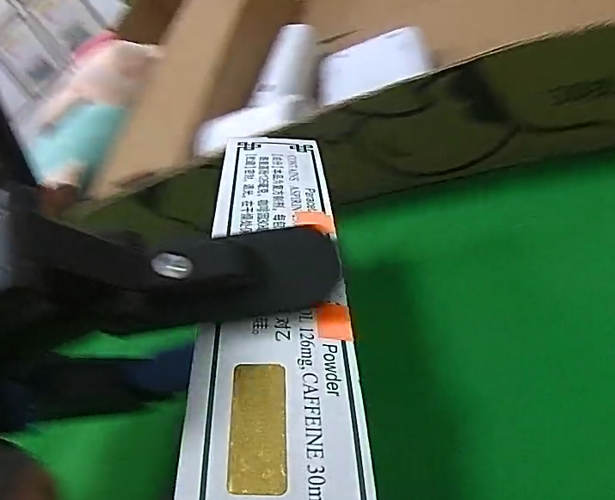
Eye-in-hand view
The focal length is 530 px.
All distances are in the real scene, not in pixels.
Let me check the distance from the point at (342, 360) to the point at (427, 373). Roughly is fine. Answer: 11cm
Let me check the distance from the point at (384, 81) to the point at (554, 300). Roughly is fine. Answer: 18cm
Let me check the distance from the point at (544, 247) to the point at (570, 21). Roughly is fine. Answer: 17cm
